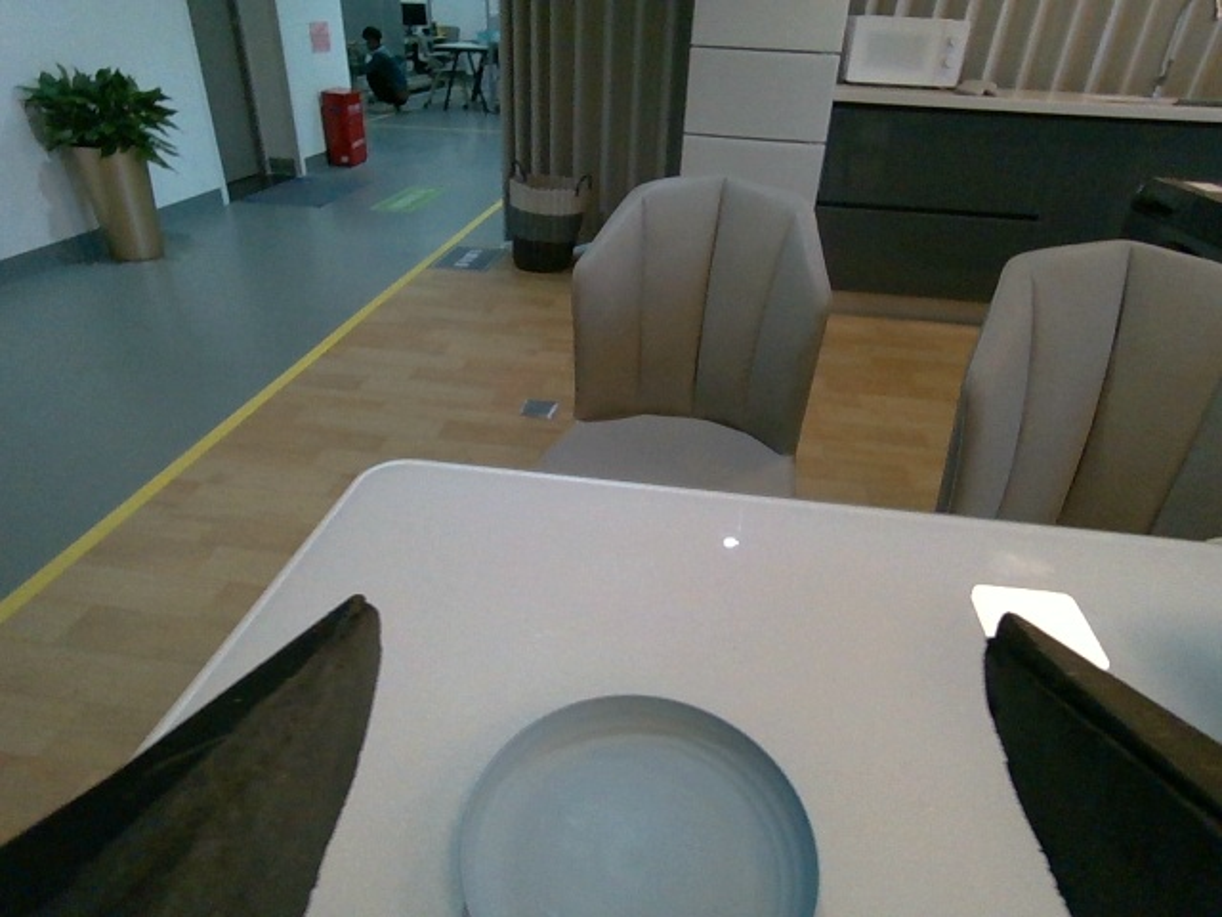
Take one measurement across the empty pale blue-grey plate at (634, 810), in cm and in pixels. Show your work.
True span ≈ 19.9 cm
Opposite edges: (464, 806), (800, 806)
Span in the image = 800 − 464 = 336 px
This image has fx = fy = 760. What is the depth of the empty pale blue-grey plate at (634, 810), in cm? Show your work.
Depth = focal length × true span ÷ span in the image = 760 × 19.9 ÷ 336 = 45.0 cm
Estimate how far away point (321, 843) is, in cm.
8.6
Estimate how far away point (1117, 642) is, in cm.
61.1
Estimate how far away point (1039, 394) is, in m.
1.03
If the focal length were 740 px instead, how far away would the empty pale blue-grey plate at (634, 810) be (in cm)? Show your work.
Depth = focal length × true span ÷ span in the image = 740 × 19.9 ÷ 336 = 43.8 cm
